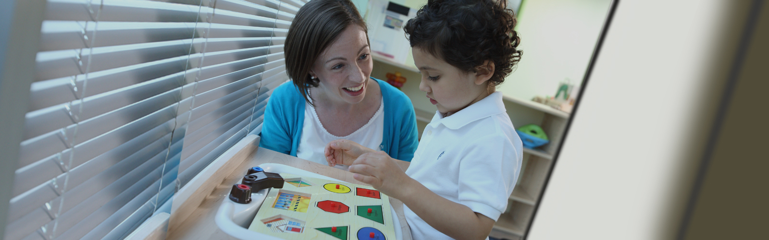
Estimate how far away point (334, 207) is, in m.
0.787
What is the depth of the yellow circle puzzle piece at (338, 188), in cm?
89.4
